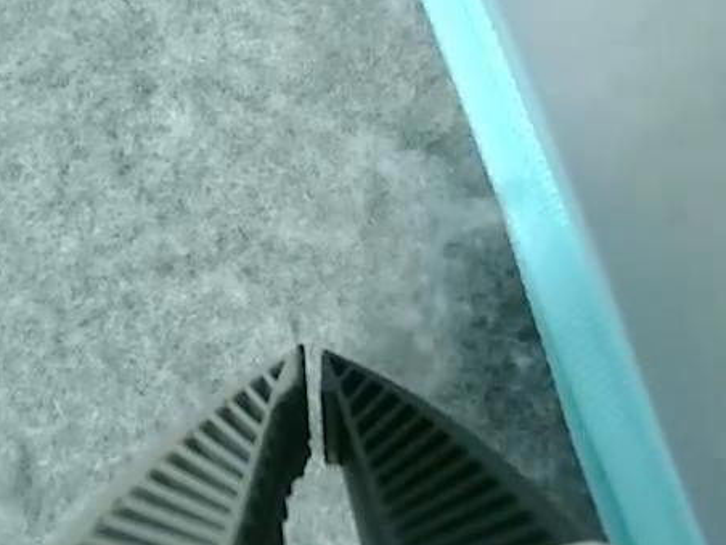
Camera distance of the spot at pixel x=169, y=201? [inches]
Looks like 6.9 in.
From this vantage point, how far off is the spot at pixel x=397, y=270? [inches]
Roughly 6.2 in.
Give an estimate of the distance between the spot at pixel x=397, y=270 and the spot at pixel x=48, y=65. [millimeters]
Looks like 109 mm.
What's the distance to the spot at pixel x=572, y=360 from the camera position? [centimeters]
It's 14.5 cm away.
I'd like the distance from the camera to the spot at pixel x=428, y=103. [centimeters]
Roughly 16.1 cm.
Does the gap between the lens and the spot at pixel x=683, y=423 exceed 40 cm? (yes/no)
no
